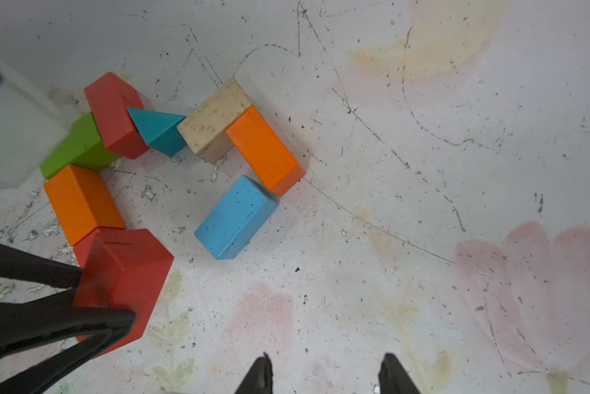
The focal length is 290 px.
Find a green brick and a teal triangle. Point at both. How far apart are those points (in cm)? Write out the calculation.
Green brick: pixel (82, 151), depth ≈ 24.3 cm
Teal triangle: pixel (156, 125), depth ≈ 23.5 cm
Gap across the image ≈ 7.0 cm
Depth gap = 24.3 - 23.5 = 0.8 cm
Straight-line distance = √(gap across the image² + depth gap²) = √(7.0² + 0.8²) = 7.0 cm
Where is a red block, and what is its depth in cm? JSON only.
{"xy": [110, 95], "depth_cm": 24.5}
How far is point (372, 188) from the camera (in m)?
0.234
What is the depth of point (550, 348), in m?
0.202
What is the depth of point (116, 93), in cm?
24.5
